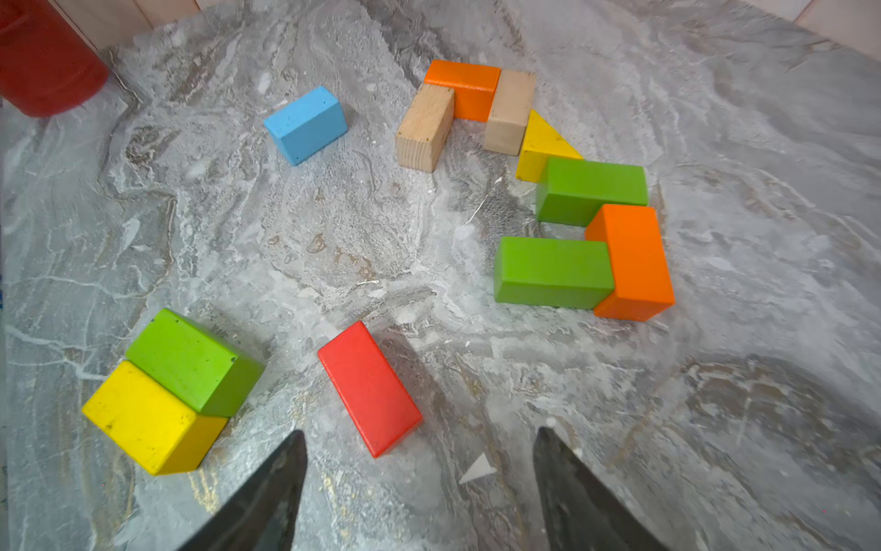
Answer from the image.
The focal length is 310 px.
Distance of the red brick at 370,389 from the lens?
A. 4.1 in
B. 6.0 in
B
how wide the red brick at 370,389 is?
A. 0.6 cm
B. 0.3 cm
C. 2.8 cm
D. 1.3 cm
C
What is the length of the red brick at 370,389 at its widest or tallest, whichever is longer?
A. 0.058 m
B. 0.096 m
A
